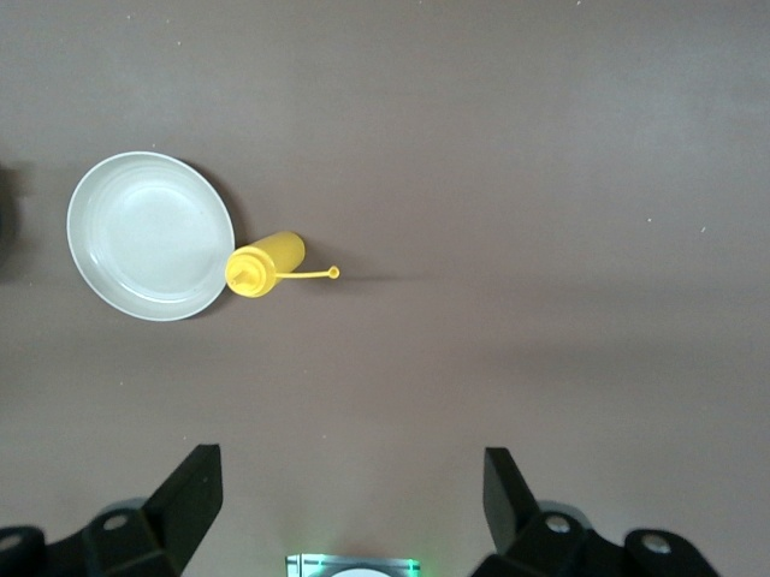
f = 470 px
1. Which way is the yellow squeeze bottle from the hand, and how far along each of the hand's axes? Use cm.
left by 10, up by 6 and forward by 27
